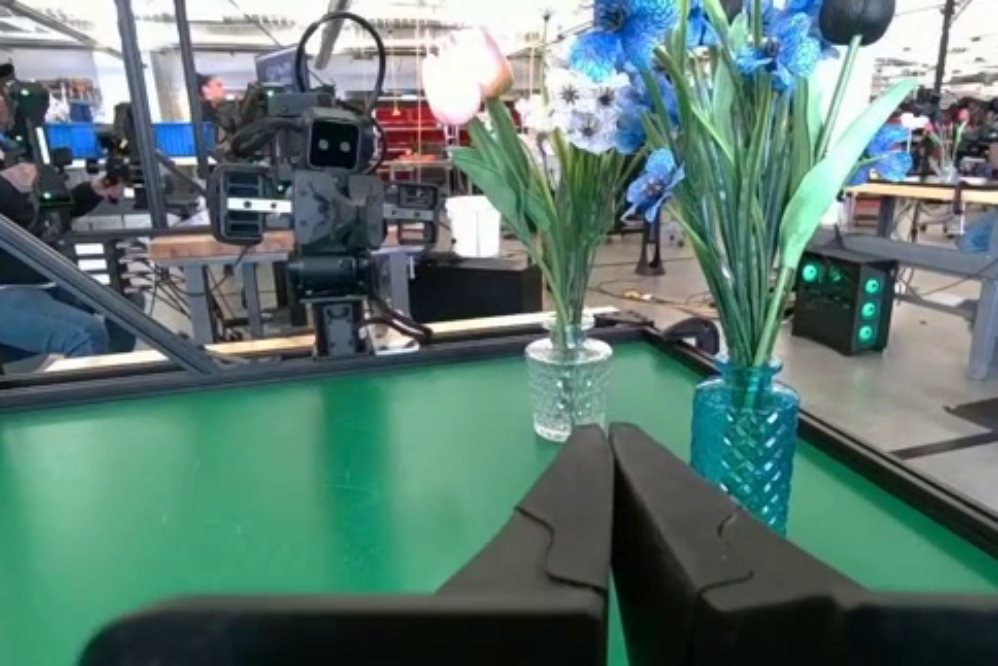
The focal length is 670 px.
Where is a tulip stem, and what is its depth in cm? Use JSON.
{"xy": [819, 155], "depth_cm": 30.7}
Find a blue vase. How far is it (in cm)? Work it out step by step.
Location: (747, 407)
Edge pixels: (692, 442), (795, 450)
Size in pixels = sqrt((795 - 692)^2 + (450 - 442)^2) = 103 px
Actual size ≈ 5.3 cm
Distance = focal length * actual size / size in pixels = 670 * 5.3 / 103 = 34.5 cm
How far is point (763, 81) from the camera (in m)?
0.293
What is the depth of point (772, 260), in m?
0.318
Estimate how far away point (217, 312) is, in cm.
211.2
